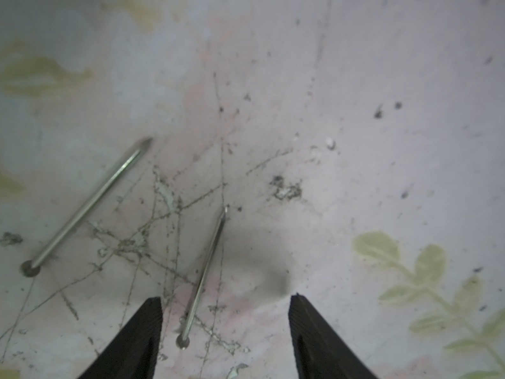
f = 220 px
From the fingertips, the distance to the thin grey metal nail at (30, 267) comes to 8.4 cm.
